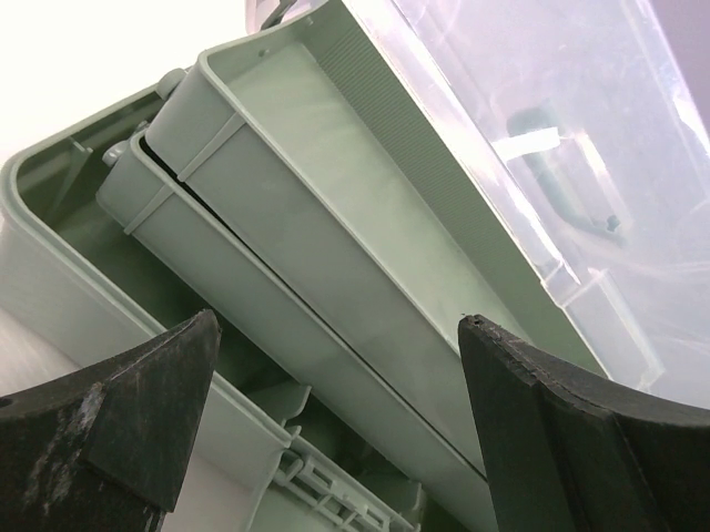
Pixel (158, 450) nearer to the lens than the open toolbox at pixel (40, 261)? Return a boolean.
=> True
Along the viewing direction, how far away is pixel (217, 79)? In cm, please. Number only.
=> 16
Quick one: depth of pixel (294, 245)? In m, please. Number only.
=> 0.20
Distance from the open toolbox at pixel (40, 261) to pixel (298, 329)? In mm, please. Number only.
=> 120
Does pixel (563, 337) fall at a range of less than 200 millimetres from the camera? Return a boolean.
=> False
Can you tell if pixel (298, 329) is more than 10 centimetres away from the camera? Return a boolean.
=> True
